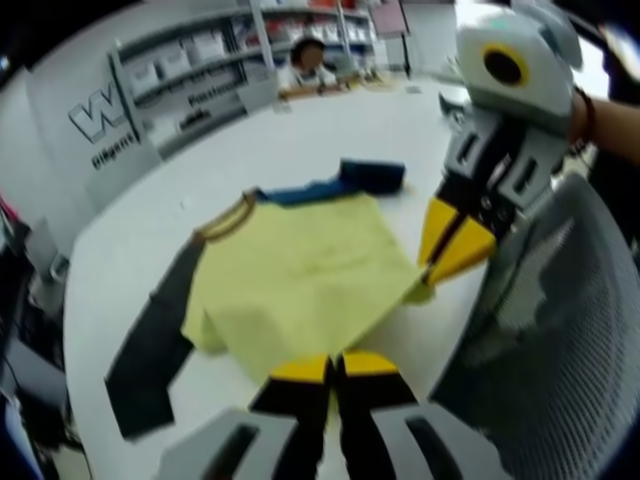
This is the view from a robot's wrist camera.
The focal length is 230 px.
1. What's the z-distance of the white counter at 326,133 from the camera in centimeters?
~64.0 centimetres
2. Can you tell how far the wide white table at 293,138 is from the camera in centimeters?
~65.6 centimetres
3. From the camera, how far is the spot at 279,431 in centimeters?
~4.7 centimetres
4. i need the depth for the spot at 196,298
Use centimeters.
~28.5 centimetres
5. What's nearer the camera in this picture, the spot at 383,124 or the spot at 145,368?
the spot at 145,368
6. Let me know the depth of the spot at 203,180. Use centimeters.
~57.2 centimetres
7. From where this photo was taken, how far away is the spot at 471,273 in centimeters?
~24.3 centimetres
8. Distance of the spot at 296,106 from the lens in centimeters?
~101.9 centimetres
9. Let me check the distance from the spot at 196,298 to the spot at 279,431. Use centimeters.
~28.9 centimetres
